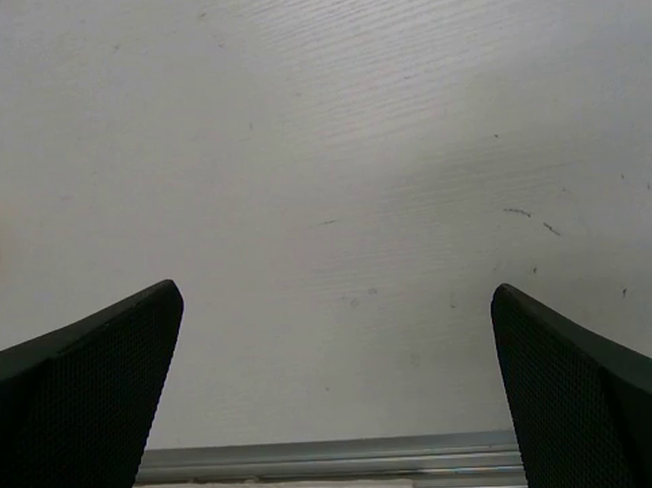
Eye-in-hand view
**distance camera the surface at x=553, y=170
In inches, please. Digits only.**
11.1

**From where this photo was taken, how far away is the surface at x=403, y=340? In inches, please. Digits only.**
13.1

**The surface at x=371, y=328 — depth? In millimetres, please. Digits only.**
338

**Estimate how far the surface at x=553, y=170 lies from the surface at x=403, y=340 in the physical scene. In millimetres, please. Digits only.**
137

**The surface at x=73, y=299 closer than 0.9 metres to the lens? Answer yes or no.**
Yes.

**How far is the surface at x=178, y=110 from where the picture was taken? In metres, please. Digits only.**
0.338

